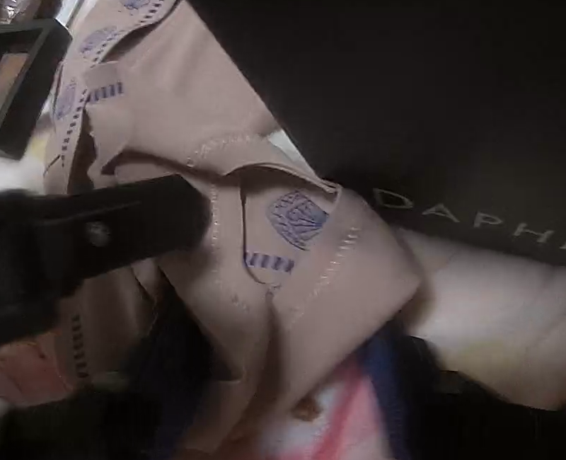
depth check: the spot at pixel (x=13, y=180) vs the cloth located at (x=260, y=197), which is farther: The spot at pixel (x=13, y=180).
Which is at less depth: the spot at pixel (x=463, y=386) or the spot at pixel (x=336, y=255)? The spot at pixel (x=463, y=386).
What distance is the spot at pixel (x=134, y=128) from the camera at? About 12.7cm.
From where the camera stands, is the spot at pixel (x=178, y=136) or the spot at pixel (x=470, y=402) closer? The spot at pixel (x=470, y=402).
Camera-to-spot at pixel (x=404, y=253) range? About 10.3cm.
